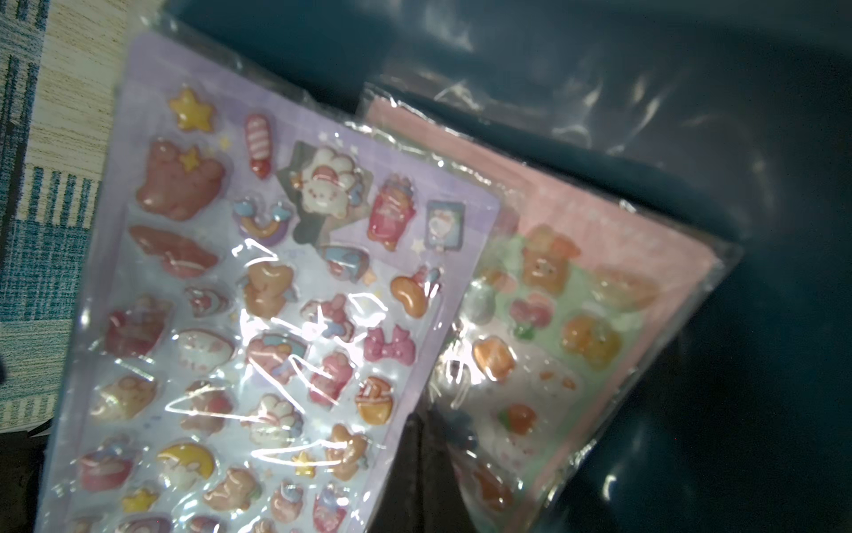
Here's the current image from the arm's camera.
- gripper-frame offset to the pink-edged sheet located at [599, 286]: 1.8 inches right, 1.9 inches up and 0.3 inches forward
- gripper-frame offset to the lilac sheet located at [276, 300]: 1.8 inches left, 1.5 inches up and 0.6 inches forward
